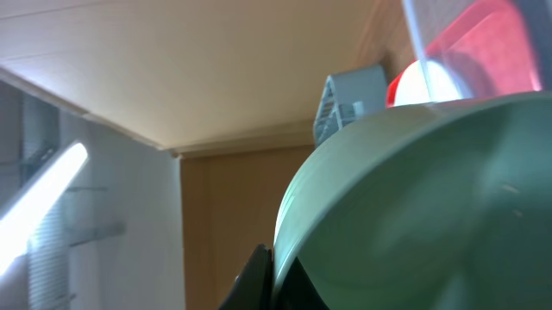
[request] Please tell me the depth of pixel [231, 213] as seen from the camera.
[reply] The range from the camera to pixel [231, 213] is 124.5cm.
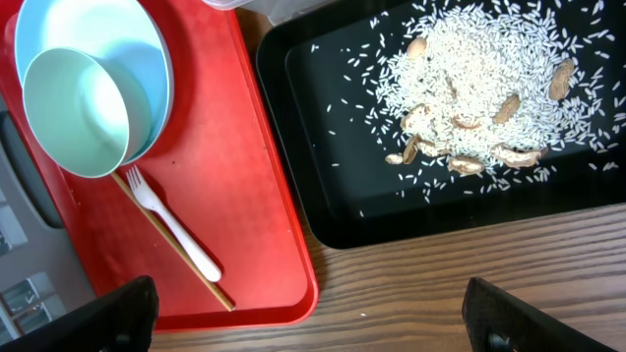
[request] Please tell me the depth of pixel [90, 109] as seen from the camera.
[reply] The range from the camera to pixel [90, 109] is 33.9cm.
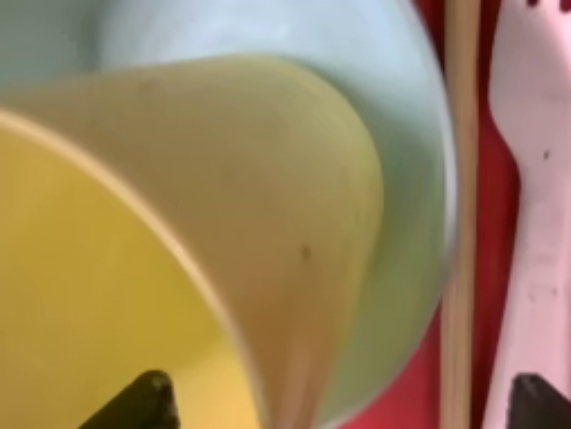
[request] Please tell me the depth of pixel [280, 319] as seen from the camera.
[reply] The range from the camera to pixel [280, 319] is 8.5cm.
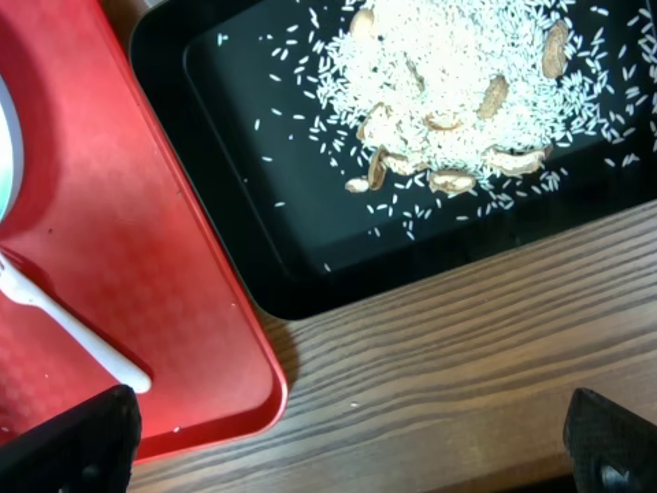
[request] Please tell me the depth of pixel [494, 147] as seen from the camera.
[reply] The range from the camera to pixel [494, 147] is 25.4cm.
